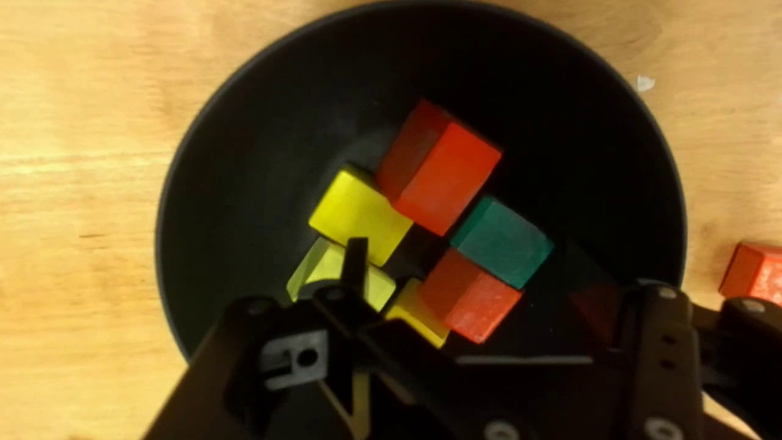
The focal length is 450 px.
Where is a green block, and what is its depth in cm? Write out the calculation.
Pixel: (498, 239)
Edge pixels: (467, 218), (538, 267)
Size in the image = √((538 − 467)² + (267 − 218)²) = 86 px
True size ≈ 3.5 cm
Depth = focal length × true size / size in the image = 450 × 3.5 / 86 = 18.3 cm
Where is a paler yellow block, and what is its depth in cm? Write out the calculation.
Pixel: (354, 212)
Edge pixels: (325, 192), (399, 241)
Size in the image = √((399 − 325)² + (241 − 192)²) = 89 px
True size ≈ 3.7 cm
Depth = focal length × true size / size in the image = 450 × 3.7 / 89 = 18.7 cm
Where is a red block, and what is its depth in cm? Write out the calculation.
Pixel: (438, 162)
Edge pixels: (400, 212), (463, 126)
Size in the image = √((463 − 400)² + (212 − 126)²) = 107 px
True size ≈ 3.9 cm
Depth = focal length × true size / size in the image = 450 × 3.9 / 107 = 16.4 cm
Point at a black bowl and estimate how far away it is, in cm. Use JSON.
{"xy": [305, 113], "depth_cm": 17.0}
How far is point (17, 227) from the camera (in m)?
0.209
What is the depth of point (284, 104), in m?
0.156
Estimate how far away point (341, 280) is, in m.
0.128
